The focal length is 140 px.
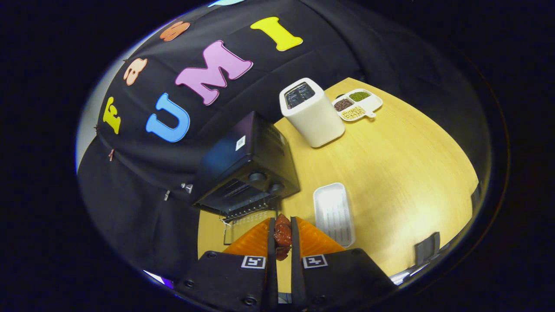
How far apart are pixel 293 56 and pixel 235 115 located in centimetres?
49.5

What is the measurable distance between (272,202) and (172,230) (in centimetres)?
94.6

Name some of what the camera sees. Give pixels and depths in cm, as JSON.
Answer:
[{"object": "white rectangular tray", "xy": [333, 212], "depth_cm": 26.3}, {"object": "pale wooden table", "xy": [399, 173], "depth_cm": 22.8}, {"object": "white pop-up toaster", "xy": [313, 115], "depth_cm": 31.3}, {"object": "white divided dish", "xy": [357, 104], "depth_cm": 38.7}, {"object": "black toaster oven", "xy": [245, 166], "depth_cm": 26.5}]

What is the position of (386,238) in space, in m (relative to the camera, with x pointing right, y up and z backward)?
(0.203, -0.172, -0.177)

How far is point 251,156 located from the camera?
264 millimetres

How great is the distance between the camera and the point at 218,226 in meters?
0.536

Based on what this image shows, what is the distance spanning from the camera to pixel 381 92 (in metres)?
0.353

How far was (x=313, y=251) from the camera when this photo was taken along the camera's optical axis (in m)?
0.073

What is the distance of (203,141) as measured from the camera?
0.780m

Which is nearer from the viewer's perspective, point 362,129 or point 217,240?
point 362,129

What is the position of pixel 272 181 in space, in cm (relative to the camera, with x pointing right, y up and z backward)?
(-1.9, -4.9, -30.9)

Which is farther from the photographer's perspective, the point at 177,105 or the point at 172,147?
the point at 172,147

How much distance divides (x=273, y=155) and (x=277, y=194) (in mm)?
107

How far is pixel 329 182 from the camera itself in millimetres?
339

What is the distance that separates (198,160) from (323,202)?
867 mm

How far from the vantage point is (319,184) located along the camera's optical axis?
0.354 metres

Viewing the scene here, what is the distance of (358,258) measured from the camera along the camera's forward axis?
0.053 m

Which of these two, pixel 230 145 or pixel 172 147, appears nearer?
pixel 230 145
